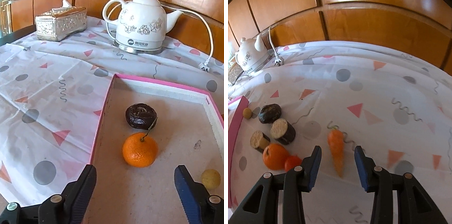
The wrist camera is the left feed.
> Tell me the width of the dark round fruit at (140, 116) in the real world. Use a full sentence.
From the image, the width of the dark round fruit at (140, 116) is estimated at 0.045 meters.
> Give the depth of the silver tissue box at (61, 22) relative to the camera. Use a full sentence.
The distance from the camera to the silver tissue box at (61, 22) is 0.394 meters.
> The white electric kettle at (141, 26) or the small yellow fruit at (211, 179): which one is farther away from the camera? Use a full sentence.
As for the white electric kettle at (141, 26) and the small yellow fruit at (211, 179), the farther away is the white electric kettle.
